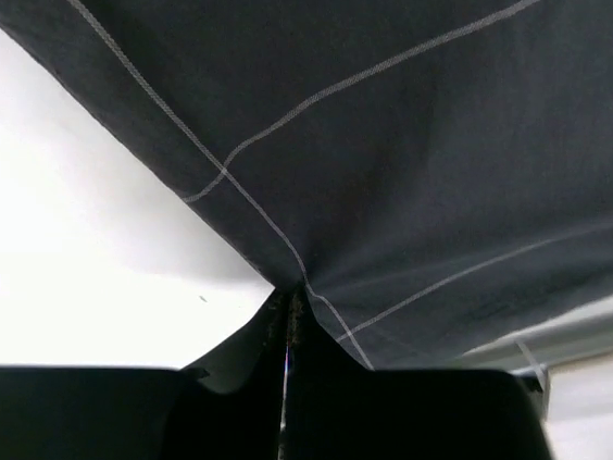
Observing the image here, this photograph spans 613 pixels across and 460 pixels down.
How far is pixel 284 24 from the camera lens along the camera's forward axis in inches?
3.34

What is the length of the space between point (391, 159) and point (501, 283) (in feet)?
0.28

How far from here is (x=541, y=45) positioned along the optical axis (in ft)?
0.30

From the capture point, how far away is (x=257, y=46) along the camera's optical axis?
0.288 feet

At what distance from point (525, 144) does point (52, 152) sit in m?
0.12

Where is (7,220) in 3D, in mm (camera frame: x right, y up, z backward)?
(-85, 3, -120)

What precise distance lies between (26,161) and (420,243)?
110mm

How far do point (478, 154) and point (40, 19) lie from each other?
10.2cm

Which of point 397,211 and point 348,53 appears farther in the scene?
point 397,211

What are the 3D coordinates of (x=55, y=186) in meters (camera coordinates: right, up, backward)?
(-0.066, 0.011, -0.112)

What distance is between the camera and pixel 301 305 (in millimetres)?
121

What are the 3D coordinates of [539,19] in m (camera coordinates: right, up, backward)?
(0.048, 0.043, -0.088)

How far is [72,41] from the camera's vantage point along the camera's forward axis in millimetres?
83

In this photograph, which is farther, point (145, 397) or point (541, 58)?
point (541, 58)

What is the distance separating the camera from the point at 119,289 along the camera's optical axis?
0.497ft

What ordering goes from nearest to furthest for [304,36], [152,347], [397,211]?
[304,36]
[397,211]
[152,347]

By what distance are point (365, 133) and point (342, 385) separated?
82 mm

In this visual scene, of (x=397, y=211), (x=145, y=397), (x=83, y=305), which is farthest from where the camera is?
(x=83, y=305)

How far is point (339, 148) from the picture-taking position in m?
0.11

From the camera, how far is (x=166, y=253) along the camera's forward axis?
138 millimetres

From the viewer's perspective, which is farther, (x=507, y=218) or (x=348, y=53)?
(x=507, y=218)

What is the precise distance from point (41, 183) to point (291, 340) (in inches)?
3.04

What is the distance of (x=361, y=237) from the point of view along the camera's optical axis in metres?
0.13
